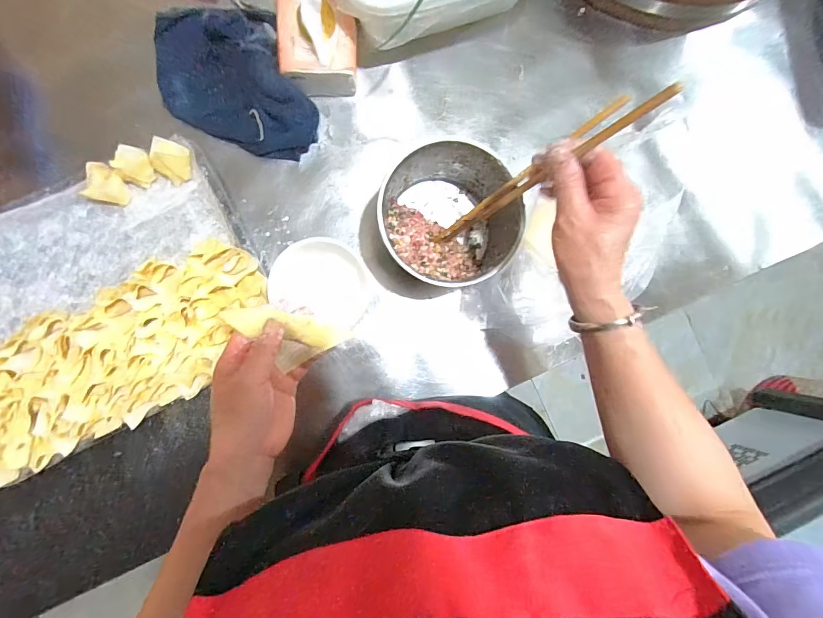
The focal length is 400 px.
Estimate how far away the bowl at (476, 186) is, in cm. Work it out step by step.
Edge pixels: (376, 214), (526, 214)
Actual size ~ 18.4 cm
Size in the image = 526 - 376 = 150 px
Depth = focal length * actual size / size in the image = 400 * 18.4 / 150 = 49.1 cm
